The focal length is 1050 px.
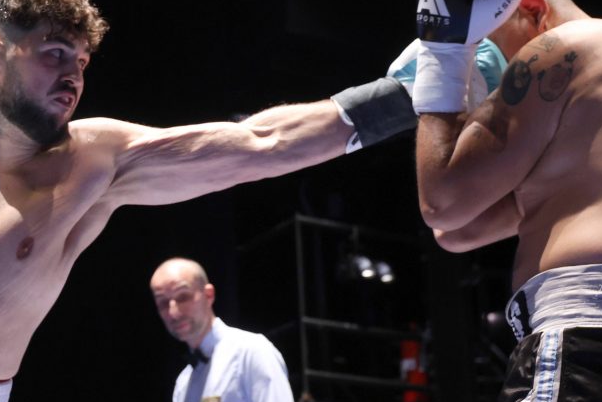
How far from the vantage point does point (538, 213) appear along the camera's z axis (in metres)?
1.76

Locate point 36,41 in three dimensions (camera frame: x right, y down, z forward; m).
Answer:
(-0.56, -0.34, 2.19)

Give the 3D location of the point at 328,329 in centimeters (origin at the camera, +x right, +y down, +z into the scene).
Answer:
(17, 80, 658)

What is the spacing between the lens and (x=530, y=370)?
5.26ft

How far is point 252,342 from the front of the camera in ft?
12.4

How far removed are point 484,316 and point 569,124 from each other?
5276 mm

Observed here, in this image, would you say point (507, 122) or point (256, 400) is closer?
point (507, 122)

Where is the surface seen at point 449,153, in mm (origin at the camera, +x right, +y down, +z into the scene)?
(252, -81, 1815)

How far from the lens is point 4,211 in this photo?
2.05 meters

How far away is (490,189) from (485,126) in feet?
0.35

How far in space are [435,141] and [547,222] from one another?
0.24 meters

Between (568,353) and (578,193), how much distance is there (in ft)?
0.89

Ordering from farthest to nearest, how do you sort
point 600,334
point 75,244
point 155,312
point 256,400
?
point 155,312, point 256,400, point 75,244, point 600,334

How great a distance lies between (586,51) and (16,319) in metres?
1.17

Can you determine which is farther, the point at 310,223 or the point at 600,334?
the point at 310,223

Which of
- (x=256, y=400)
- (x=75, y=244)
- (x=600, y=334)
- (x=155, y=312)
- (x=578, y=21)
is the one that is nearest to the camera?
(x=600, y=334)

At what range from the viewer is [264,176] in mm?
2248

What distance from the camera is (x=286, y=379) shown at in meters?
3.69

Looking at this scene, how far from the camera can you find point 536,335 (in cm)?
163

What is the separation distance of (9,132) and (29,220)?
0.74ft

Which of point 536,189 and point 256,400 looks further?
point 256,400

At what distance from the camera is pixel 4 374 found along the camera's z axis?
2.06 m

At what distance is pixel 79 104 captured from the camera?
5520 mm
